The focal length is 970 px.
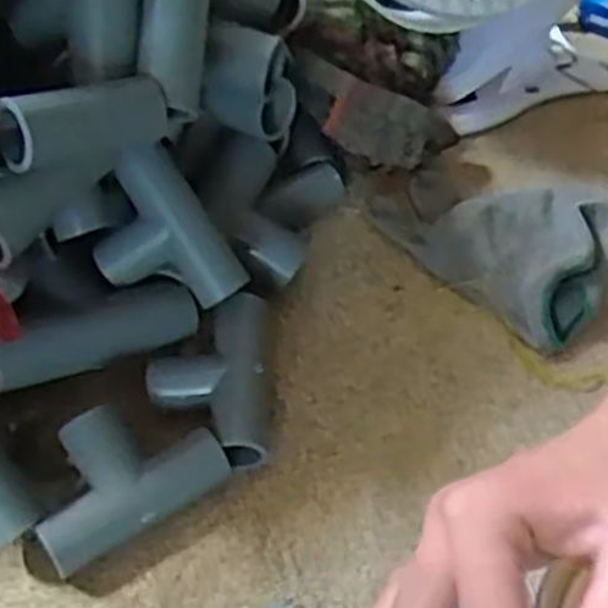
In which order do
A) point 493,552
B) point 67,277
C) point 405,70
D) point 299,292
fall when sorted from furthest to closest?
1. point 405,70
2. point 299,292
3. point 67,277
4. point 493,552

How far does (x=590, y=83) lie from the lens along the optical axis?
684mm

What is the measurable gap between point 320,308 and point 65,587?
0.669 feet

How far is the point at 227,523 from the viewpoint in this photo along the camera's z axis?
44.4 cm

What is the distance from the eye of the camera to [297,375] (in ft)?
1.651

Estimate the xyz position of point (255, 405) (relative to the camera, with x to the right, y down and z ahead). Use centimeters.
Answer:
(-2.2, 4.8, 45.0)

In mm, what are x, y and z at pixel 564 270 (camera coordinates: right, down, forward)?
(135, -17, 498)

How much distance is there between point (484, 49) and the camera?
0.636m

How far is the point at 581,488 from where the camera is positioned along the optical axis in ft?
0.918

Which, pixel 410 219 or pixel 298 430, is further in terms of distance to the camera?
pixel 410 219

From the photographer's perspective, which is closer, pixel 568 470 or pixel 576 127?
pixel 568 470

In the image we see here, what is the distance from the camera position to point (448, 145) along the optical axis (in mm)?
614

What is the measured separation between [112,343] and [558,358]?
231 millimetres

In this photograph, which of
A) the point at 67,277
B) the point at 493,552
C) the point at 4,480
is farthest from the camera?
the point at 67,277

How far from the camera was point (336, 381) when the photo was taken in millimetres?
501

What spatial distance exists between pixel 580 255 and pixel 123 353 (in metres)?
0.236

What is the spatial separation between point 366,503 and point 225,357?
0.097 m

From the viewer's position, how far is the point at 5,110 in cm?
37.4

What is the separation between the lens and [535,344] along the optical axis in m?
0.512

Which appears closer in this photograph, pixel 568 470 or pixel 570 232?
pixel 568 470

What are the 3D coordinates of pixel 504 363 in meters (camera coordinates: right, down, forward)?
(0.106, 0.031, 0.508)

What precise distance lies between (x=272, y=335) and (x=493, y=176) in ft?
0.639

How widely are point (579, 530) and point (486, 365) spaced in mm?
234
